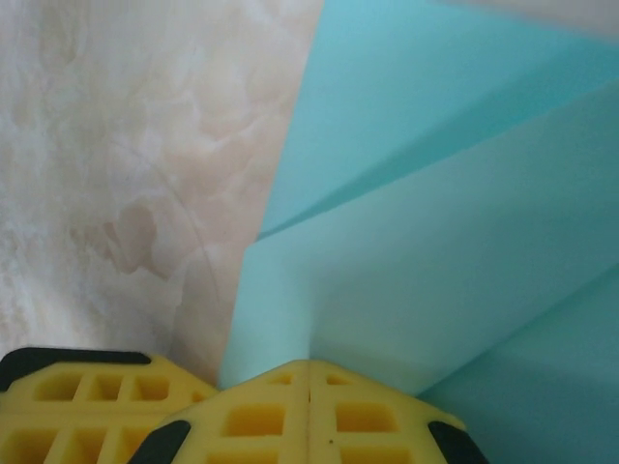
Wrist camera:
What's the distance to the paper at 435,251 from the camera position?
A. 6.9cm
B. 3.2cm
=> A
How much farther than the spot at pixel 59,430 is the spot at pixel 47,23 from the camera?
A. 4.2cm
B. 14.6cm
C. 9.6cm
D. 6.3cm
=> D
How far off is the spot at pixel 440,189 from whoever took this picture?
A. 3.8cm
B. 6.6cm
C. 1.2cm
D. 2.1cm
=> B
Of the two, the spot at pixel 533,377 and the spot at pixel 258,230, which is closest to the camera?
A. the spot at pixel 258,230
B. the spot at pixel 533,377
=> B
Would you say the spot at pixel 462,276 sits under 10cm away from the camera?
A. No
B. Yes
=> B
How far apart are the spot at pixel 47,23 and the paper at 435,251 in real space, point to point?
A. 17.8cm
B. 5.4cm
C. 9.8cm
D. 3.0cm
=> A
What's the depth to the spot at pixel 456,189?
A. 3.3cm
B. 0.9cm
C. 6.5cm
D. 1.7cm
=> C
